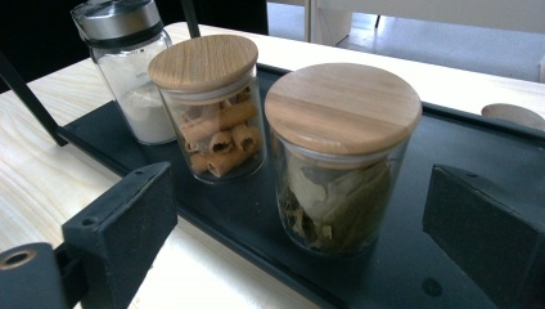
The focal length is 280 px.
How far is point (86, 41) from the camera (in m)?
0.18
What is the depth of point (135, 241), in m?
0.07
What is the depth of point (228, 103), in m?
0.16
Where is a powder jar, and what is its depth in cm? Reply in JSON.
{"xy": [131, 71], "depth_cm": 19.1}
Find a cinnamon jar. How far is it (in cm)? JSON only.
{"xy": [216, 110], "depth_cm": 16.1}
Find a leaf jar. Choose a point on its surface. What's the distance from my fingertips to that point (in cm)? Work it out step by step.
Where the fingertips would meet: at (294, 171), depth ≈ 11.2 cm
Leaf jar: at (341, 160), depth ≈ 10.7 cm
Forward = object depth - fingertip depth = 10.7 - 11.2 = -0.5 cm
Right of the fingertips ≈ 1.7 cm
Down from the fingertips ≈ -0.5 cm
Distance = √(forward² + right² + down²) = √((-0.5)² + 1.7² + (-0.5)²) = 1.8 cm
